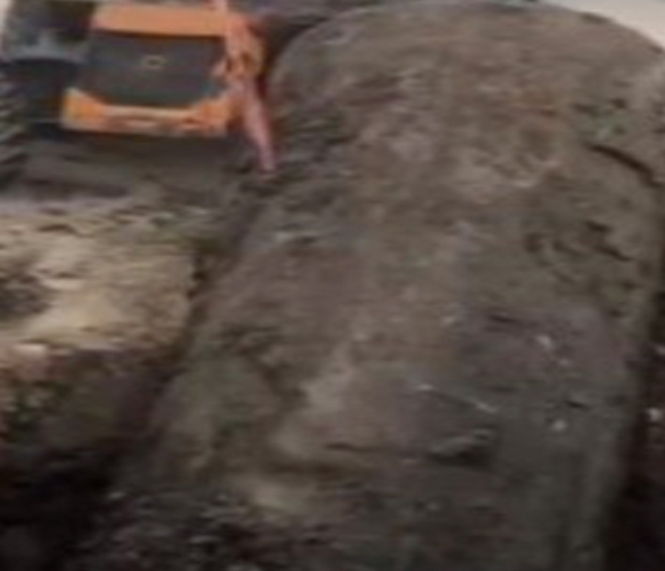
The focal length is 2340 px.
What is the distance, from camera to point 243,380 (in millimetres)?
8865

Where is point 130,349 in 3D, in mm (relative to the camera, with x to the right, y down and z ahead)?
(-850, 268, 9838)

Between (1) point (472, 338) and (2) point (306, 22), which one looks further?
(2) point (306, 22)

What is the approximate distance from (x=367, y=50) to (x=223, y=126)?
5.81 feet

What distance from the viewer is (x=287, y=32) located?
11.9m

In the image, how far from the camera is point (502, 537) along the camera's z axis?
8.37m

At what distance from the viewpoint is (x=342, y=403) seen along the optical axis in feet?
28.0

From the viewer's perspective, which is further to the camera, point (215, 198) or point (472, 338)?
point (215, 198)

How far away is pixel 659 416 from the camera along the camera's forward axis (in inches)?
382

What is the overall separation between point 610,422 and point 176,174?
14.8 ft

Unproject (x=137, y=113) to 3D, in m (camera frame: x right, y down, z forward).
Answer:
(-1.00, -0.88, 11.97)

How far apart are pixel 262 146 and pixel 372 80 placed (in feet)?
2.05

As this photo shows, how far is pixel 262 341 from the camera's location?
8.96 metres

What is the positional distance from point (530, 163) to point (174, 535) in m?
2.17

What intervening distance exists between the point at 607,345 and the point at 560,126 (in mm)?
1074

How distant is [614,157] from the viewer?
9813 mm

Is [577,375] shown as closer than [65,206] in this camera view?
Yes

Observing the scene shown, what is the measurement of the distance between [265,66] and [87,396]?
273cm

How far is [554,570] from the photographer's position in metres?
8.48

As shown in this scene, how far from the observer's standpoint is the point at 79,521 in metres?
9.47

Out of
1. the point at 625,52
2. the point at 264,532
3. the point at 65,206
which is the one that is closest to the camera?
the point at 264,532

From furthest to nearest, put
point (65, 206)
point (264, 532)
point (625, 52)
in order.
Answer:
point (65, 206)
point (625, 52)
point (264, 532)

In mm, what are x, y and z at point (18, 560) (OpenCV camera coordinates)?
(-1225, 1073, 9063)
